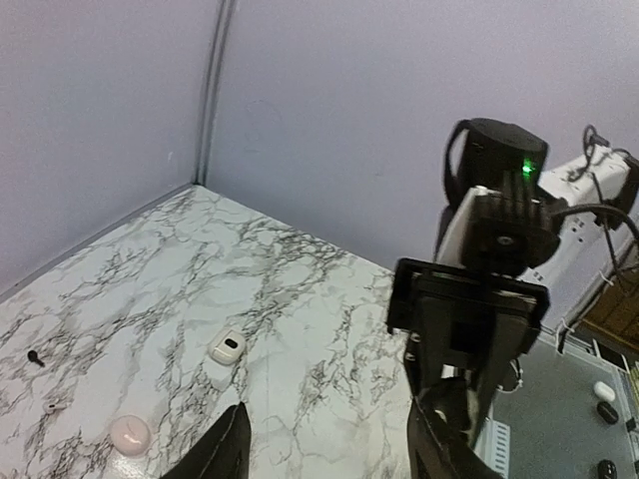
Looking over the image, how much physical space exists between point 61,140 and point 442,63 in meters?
0.697

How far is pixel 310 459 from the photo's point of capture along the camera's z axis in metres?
0.361

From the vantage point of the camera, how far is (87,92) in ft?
1.432

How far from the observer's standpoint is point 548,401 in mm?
511

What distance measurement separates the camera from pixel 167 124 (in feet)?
2.190

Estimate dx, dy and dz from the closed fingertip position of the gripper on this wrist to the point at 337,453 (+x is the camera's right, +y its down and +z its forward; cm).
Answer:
(1.5, 21.1, 28.2)

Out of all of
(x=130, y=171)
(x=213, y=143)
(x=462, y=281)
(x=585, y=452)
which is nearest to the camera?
(x=462, y=281)

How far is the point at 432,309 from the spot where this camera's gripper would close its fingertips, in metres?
0.105

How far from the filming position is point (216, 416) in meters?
0.376

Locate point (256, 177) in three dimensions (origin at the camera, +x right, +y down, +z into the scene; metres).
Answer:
(-0.173, -0.172, 0.816)

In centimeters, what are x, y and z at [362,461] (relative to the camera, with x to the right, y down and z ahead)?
(4.8, 27.7, 37.2)

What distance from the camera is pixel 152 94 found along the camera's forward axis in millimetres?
584

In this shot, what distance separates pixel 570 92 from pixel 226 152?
0.794m

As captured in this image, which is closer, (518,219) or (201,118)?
(518,219)

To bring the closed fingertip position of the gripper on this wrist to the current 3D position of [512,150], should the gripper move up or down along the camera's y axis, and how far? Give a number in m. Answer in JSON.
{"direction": "up", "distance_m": 0.116}

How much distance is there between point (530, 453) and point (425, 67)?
715mm

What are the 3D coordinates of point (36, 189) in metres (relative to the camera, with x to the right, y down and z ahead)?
(-0.485, -0.096, 0.416)

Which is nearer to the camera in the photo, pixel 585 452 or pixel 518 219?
pixel 518 219

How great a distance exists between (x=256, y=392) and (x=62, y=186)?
1.596ft

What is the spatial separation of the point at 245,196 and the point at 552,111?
29.10 inches

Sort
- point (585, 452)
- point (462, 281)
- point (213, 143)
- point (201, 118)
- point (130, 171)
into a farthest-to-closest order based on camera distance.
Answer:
point (213, 143)
point (201, 118)
point (130, 171)
point (585, 452)
point (462, 281)

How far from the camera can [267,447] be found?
0.360m

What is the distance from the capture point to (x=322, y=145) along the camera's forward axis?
71.5 centimetres

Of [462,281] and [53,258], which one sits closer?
[462,281]

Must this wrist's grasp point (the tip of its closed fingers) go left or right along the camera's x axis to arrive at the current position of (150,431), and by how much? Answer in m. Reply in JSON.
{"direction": "left", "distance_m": 0.214}

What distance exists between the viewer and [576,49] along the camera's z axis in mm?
427

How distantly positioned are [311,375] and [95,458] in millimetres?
318
